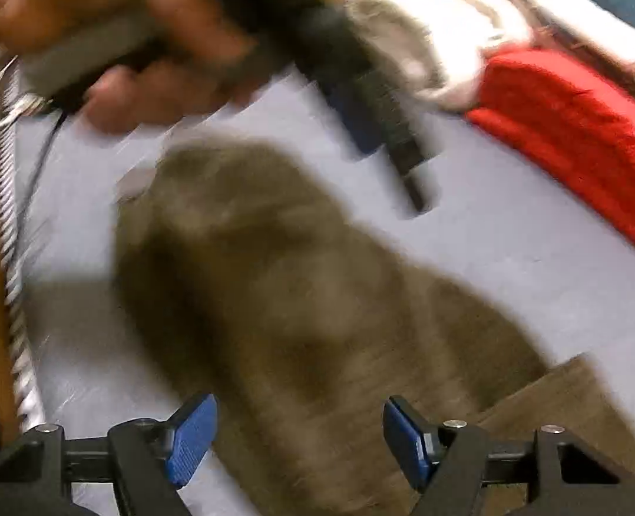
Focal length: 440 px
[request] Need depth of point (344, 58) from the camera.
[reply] Roughly 164 mm.
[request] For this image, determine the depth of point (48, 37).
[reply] Estimated at 159 mm.
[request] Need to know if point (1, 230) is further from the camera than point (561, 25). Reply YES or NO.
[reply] NO
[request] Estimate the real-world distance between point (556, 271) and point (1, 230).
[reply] ~618 mm
